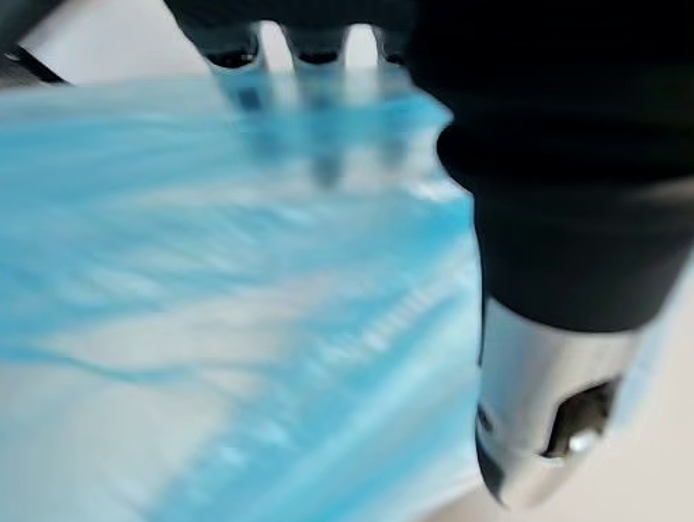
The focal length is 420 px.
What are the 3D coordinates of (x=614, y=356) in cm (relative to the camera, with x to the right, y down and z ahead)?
(4.6, 1.6, 7.0)

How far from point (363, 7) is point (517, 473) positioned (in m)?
0.103

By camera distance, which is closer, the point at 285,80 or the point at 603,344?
the point at 603,344

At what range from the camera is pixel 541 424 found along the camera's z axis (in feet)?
0.280

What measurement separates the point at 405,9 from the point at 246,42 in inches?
2.35

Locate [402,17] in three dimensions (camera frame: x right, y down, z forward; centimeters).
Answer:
(0.9, -3.8, 6.6)

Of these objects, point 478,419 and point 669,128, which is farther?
point 478,419

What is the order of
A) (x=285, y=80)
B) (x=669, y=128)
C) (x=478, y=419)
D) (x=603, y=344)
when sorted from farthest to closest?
(x=285, y=80) > (x=478, y=419) > (x=603, y=344) > (x=669, y=128)

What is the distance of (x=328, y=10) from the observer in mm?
77

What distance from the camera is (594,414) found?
83 millimetres

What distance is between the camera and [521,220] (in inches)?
2.27

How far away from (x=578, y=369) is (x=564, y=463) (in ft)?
0.111

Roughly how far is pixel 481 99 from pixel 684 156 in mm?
24

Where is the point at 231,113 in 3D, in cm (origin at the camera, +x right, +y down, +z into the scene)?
(-3.6, -4.6, 13.5)

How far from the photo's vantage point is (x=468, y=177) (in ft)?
0.201

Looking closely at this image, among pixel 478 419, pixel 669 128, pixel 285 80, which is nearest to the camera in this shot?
pixel 669 128

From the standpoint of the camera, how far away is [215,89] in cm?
13.2

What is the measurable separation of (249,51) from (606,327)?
0.351 ft

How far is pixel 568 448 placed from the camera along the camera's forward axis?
89mm

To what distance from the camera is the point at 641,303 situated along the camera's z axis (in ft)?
0.196

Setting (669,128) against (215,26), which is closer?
(669,128)

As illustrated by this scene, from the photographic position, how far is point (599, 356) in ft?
0.228
